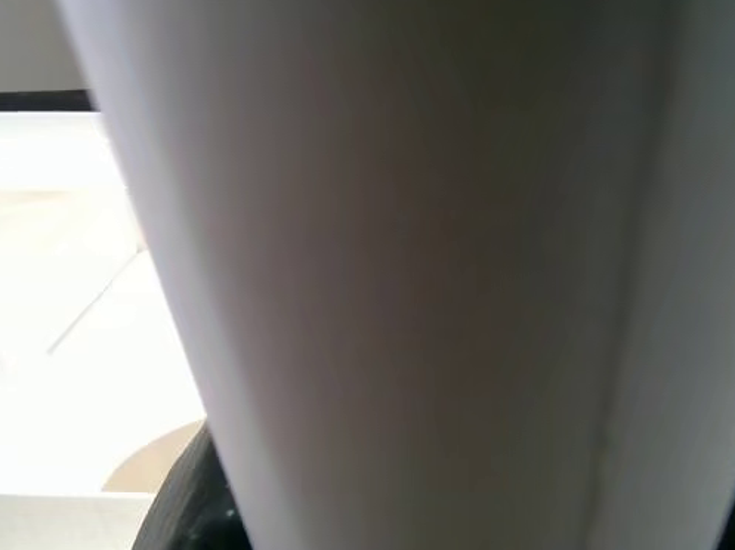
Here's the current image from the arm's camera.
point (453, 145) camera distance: 0.043 meters.
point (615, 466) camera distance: 0.055 meters.
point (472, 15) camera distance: 0.039 meters.
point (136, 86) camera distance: 0.050 meters.
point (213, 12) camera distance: 0.044 meters.
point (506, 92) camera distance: 0.041 meters.
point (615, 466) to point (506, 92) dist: 0.036 meters.
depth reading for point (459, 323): 0.048 meters.
